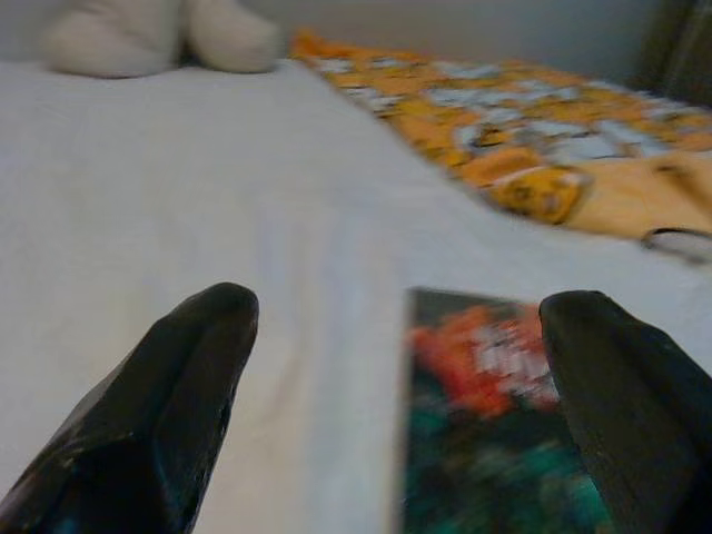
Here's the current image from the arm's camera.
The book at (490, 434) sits 10.7in from the camera.
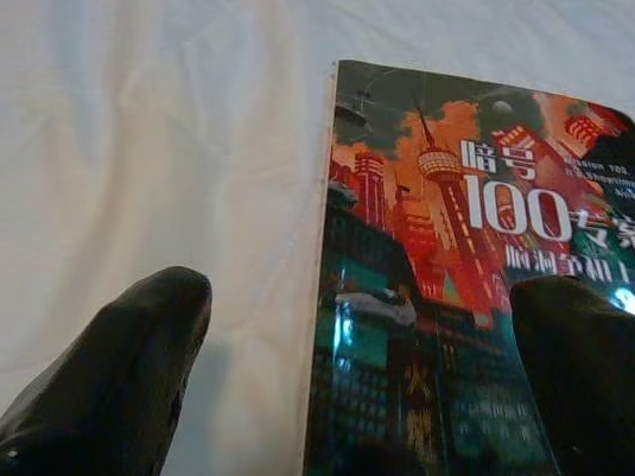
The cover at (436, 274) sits 6.9in from the camera.
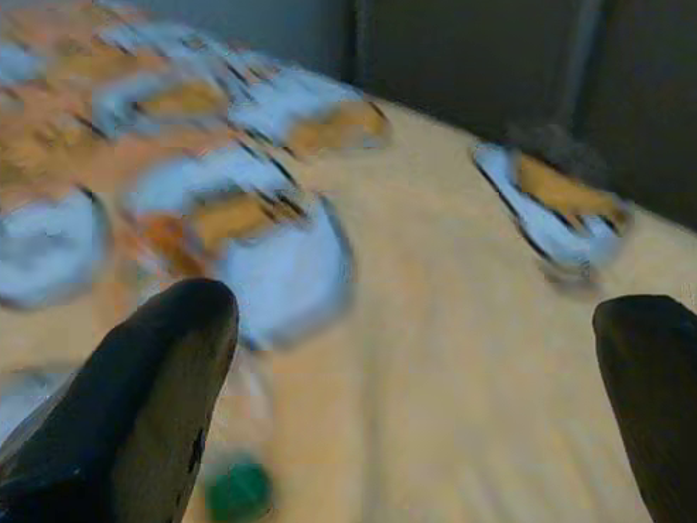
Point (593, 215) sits 15.8in from the camera.
